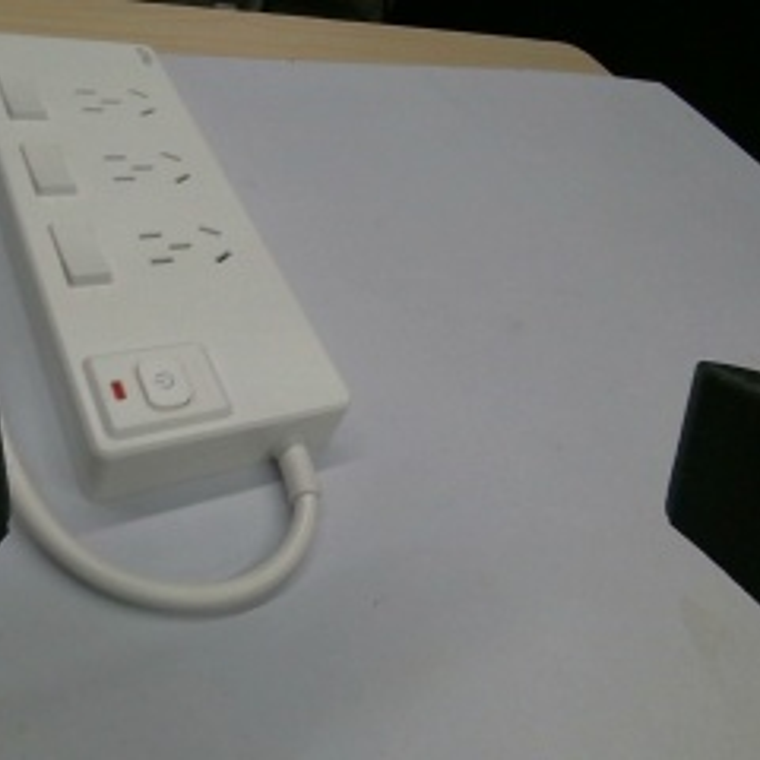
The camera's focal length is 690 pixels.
With the gripper opened to 20 centimeters, will the power strip fit between the fingers? Answer in JSON.
Answer: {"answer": true}
Please report the distance between the lens and the power strip. (Unit: cm) Answer in JSON.
Answer: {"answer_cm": 20.6}
